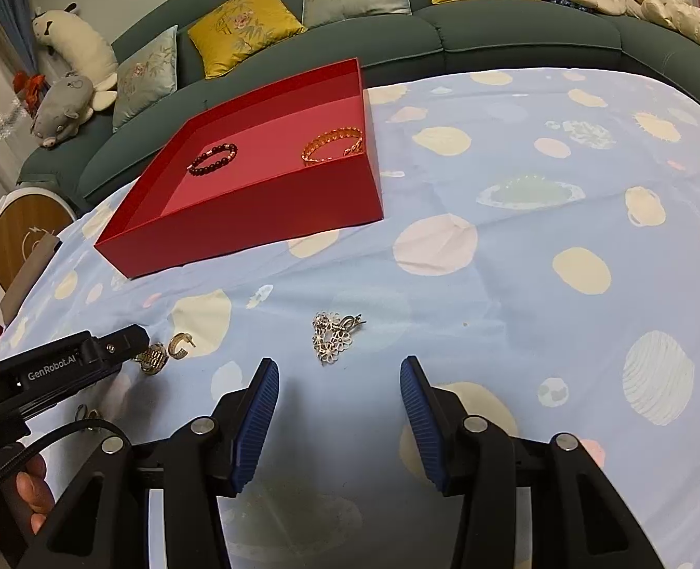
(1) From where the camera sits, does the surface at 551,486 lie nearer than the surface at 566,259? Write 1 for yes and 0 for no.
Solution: 1
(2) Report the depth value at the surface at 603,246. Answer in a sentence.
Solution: Measured from the camera, the surface at 603,246 is 0.136 m away.
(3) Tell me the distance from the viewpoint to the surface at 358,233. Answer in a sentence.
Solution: The photo places the surface at 358,233 at a depth of 0.193 m.
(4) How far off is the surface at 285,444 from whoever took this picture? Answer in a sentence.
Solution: The scene depth at the surface at 285,444 is 0.128 m.
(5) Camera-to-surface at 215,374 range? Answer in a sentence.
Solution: Seen from the camera, the surface at 215,374 lies at a depth of 0.160 m.
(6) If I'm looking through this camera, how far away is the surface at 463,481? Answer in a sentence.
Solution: In this image, the depth of the surface at 463,481 is roughly 0.065 m.
